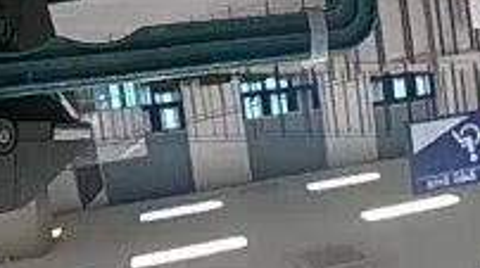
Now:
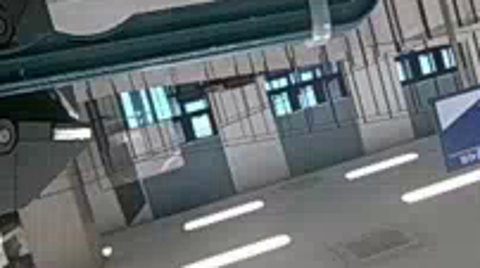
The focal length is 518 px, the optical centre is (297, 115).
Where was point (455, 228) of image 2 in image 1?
[411, 250]
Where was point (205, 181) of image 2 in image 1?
[165, 173]
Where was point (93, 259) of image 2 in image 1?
[42, 239]
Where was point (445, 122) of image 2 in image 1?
[417, 145]
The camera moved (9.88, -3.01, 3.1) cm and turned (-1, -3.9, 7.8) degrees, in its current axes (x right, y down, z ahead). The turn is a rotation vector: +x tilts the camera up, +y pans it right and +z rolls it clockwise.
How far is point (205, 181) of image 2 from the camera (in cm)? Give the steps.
Match in image 1: (165, 173)
Lens distortion: small
With the camera's turn undone = (165, 173) rotated by (1, 3.9, -7.8) degrees = (210, 178)
Disparity in x = 210 - 205 = 5 px, too small to triangulate
Estimated depth: about 794.3 cm
